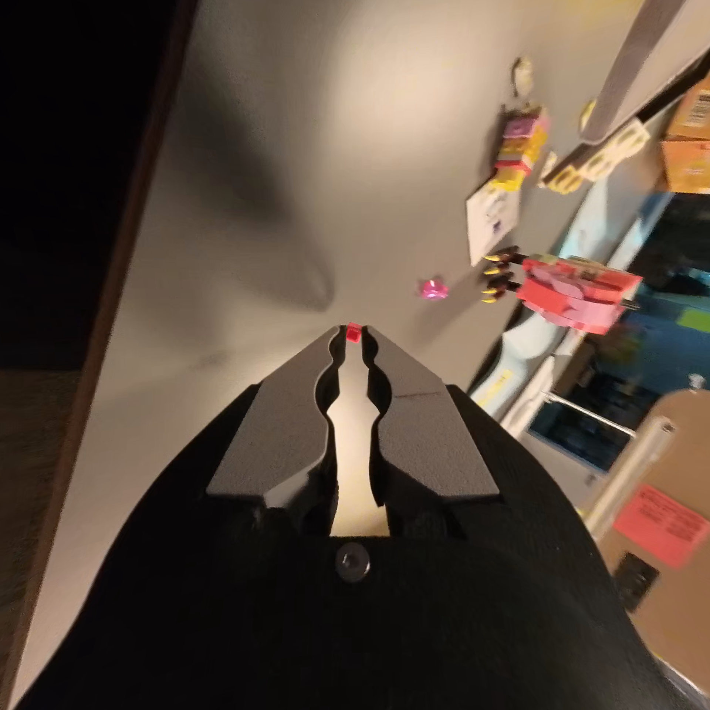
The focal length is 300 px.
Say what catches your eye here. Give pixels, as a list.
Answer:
- tiny red brick (353, 332)

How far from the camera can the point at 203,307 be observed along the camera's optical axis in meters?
0.12

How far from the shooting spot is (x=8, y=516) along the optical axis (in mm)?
676

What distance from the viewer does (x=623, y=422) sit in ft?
11.50

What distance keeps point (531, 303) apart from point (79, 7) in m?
0.26

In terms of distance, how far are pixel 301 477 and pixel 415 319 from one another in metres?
0.16

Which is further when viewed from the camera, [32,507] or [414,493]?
[32,507]

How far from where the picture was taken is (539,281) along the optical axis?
21.3 centimetres

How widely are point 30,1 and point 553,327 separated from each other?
0.46 m

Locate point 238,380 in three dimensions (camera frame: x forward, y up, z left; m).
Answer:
(0.139, -0.012, 0.054)

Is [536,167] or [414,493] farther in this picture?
[536,167]

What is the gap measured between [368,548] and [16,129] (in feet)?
0.46

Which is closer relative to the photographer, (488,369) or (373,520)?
(373,520)

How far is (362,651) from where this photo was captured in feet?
0.14

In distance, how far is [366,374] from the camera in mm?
200

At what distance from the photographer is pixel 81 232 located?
0.335 feet

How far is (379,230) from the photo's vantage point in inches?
6.05

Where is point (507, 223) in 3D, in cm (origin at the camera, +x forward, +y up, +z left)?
(22.7, 10.0, -11.6)
